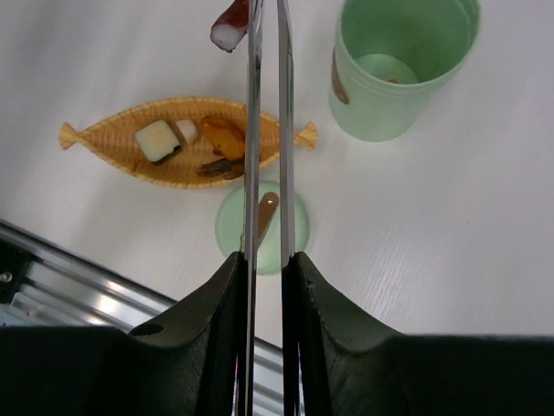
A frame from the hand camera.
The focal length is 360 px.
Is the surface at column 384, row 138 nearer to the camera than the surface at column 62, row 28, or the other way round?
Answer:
The surface at column 384, row 138.
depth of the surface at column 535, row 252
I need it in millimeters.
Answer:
About 389 mm.
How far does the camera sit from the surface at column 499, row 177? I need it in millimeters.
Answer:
About 399 mm.
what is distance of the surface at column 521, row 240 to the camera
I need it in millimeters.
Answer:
About 392 mm.
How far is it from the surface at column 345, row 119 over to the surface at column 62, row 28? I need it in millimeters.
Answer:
About 395 mm.
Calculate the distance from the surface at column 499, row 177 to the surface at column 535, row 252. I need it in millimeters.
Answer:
About 90 mm.
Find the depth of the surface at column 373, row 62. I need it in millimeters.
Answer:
About 415 mm.
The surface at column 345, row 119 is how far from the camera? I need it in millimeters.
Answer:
About 389 mm.
